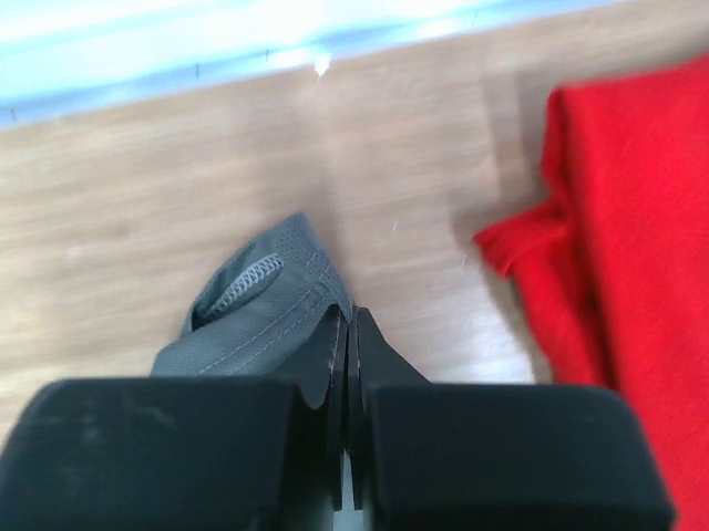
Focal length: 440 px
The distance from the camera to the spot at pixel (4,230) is 177 mm.
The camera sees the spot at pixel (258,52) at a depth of 169 mm.
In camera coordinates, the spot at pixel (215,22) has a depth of 167 mm.
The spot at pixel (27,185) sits 175 mm from the camera.
